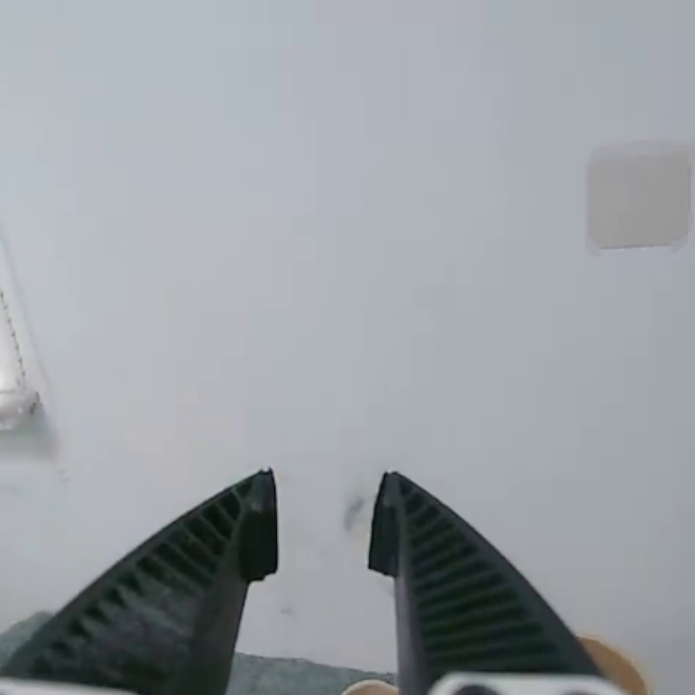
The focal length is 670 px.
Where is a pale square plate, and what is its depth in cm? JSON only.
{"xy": [640, 197], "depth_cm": 41.2}
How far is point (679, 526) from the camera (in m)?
0.456
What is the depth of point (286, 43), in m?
0.463
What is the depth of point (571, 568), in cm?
49.7
